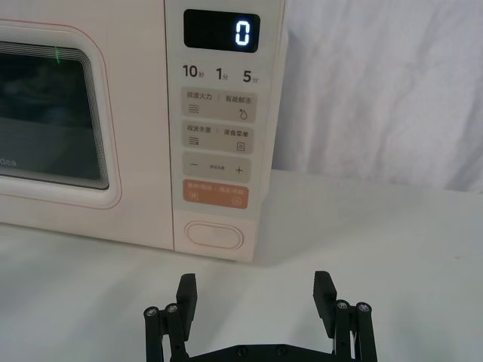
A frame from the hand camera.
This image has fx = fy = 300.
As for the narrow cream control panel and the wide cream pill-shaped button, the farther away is the wide cream pill-shaped button.
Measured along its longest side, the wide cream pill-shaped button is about 2.2 in.
